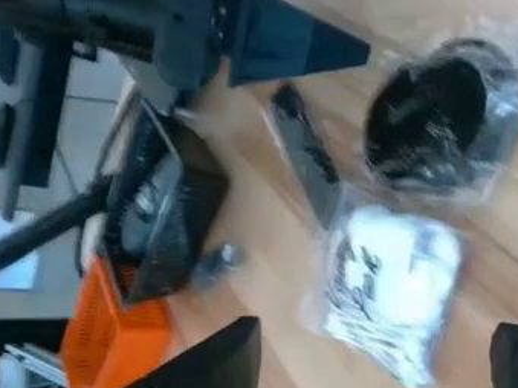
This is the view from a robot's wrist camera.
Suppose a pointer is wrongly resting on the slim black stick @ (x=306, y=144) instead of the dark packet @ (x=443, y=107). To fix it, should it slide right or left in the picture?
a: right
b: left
a: right
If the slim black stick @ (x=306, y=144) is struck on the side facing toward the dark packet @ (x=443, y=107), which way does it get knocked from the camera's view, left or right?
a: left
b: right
a: left
